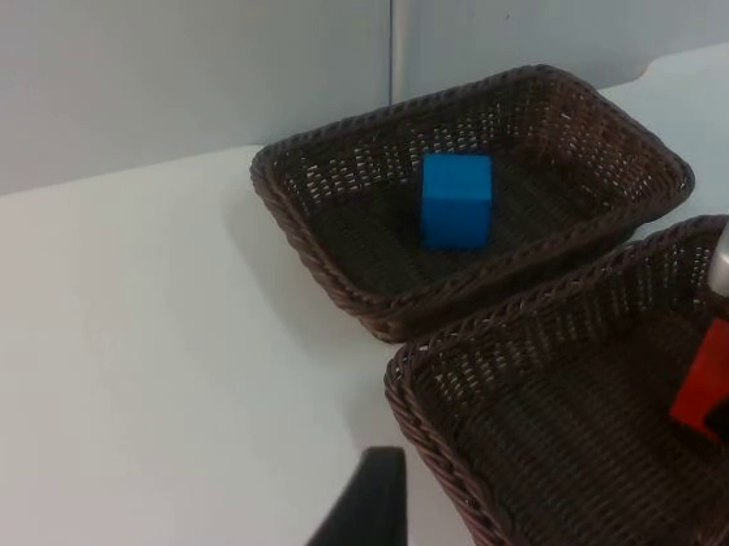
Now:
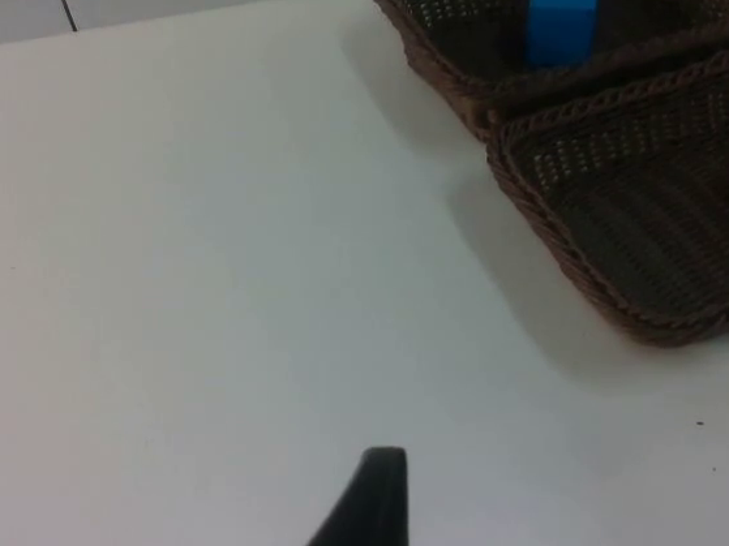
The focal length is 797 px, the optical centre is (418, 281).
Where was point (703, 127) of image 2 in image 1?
[609, 321]
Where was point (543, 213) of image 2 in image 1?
[450, 466]
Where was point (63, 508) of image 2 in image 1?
out of view
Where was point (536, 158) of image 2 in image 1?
[439, 378]
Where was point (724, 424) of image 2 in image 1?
out of view
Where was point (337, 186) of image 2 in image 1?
[220, 407]
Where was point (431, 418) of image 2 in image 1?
out of view
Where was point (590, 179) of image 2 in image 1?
[497, 389]
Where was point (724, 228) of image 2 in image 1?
[639, 444]
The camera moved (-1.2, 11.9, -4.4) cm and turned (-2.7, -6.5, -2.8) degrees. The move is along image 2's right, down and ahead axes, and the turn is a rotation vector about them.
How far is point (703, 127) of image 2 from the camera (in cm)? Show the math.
In image 1: (609, 321)
Lens distortion: small
Corrected for the turn = (609, 321) rotated by (2.7, 6.5, 2.8) degrees = (706, 296)
Shift in y = 296 - 127 = 169 px
Pixels from centre = 296 - 281 = 15 px
Depth = (focal length * move down - pixels from centre * move ahead) / shift = (797 * 11.9 - 15 * (-4.4)) / 169 = (9484.3 - (-66)) / 169 = 9550.3 / 169 = 56.5 cm
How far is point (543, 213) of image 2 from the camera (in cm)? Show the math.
In image 1: (450, 466)
Lens distortion: small
Corrected for the turn = (450, 466) rotated by (2.7, 6.5, 2.8) degrees = (532, 432)
Shift in y = 432 - 213 = 219 px
Pixels from centre = 432 - 281 = 151 px
Depth = (focal length * move down - pixels from centre * move ahead) / shift = (797 * 11.9 - 151 * (-4.4)) / 219 = (9484.3 - (-664.4)) / 219 = 10148.7 / 219 = 46.3 cm
